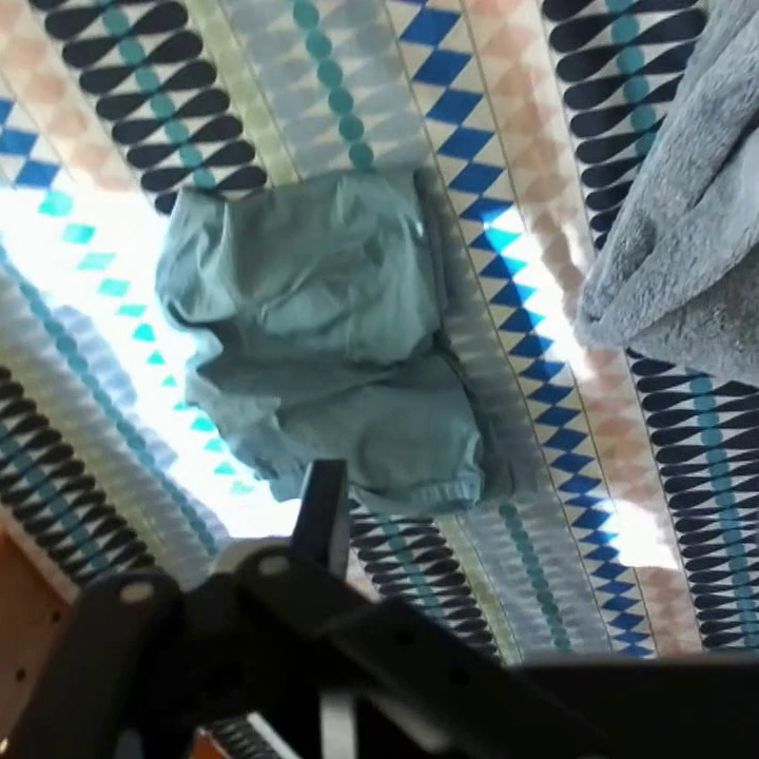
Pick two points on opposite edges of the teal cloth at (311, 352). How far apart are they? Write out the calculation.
True size ≈ 20.9 cm
Endpoints: (185, 380), (441, 325)
Apparent size = √((441 − 185)² + (380 − 325)²) = 262 px
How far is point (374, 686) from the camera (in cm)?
8.6
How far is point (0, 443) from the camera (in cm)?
72.4
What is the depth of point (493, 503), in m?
0.713
